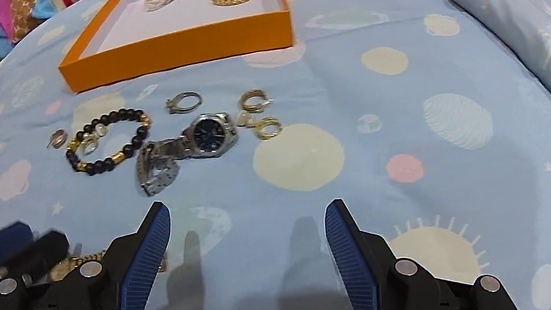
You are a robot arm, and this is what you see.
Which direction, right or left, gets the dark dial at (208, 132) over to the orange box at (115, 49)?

Left

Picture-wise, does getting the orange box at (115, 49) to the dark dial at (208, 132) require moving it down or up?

Down

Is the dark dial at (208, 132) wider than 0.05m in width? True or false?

False

